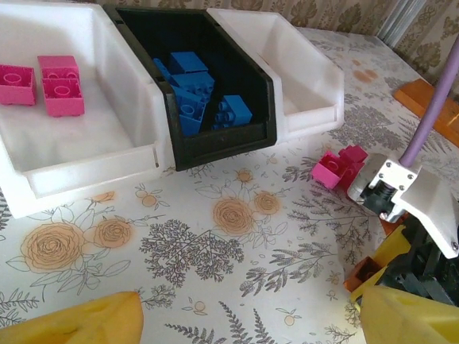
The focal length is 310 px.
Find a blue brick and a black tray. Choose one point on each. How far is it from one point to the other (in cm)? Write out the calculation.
Blue brick: at (183, 63), depth: about 36.2 cm
Black tray: at (156, 32), depth: about 34.6 cm
Difference across the image: about 4.0 cm
Depth difference = 36.2 - 34.6 = 1.6 cm
Distance = sqrt(difference across the image^2 + depth difference^2) = sqrt(4.0^2 + 1.6^2) = 4.3 cm
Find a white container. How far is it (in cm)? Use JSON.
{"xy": [307, 79], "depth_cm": 41.7}
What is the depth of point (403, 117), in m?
0.538
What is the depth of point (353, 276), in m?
0.274
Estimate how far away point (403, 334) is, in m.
0.070
